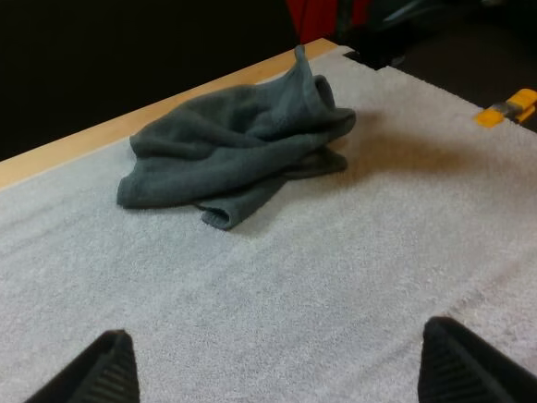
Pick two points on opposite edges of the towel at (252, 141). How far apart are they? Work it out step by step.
Real span ≈ 28.7 cm
Opposite edges: (123, 208), (334, 100)
Apparent span = √((334 − 123)² + (208 − 100)²) = 237 px
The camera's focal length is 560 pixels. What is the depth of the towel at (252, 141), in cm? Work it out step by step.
Depth = focal length × real span ÷ apparent span = 560 × 28.7 ÷ 237 = 67.8 cm
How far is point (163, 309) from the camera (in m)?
0.510
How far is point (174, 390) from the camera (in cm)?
44.9
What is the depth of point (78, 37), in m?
0.886
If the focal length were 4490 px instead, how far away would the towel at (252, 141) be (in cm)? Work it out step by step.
Depth = focal length × real span ÷ apparent span = 4490 × 28.7 ÷ 237 = 543.7 cm
